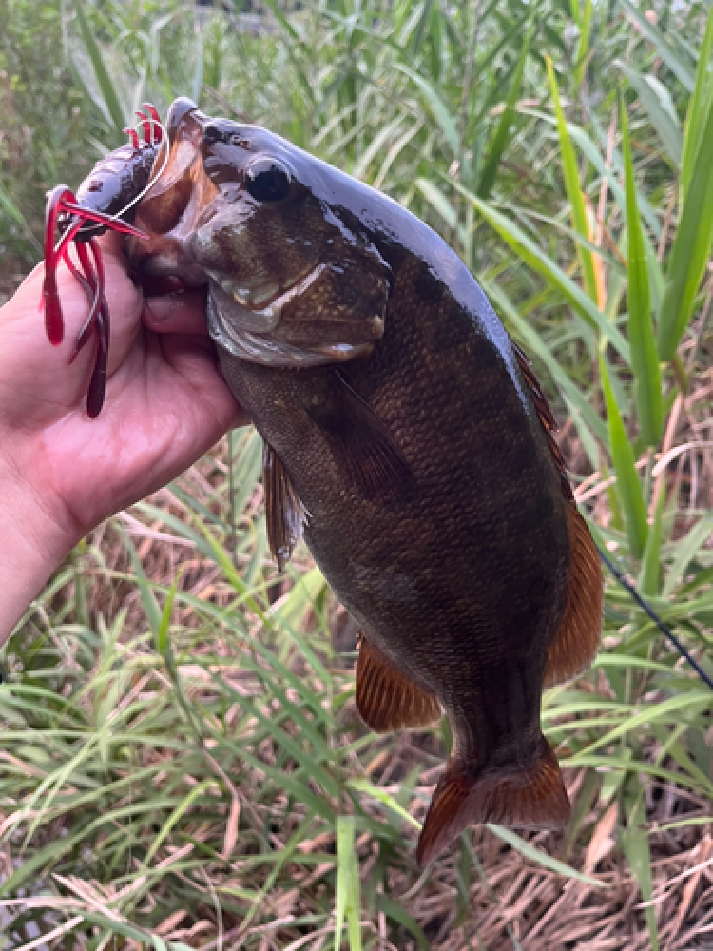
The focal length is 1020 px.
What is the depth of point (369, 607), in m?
0.47
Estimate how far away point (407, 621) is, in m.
0.47
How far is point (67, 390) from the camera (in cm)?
48.8
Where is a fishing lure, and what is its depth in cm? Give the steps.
Location: (92, 221)
Endpoints: (88, 411), (145, 103)
Size in the image = √((145 − 88)² + (411 − 103)²) = 313 px
True size ≈ 13.0 cm
Depth = focal length × true size / size in the image = 1020 × 13.0 / 313 = 42.4 cm
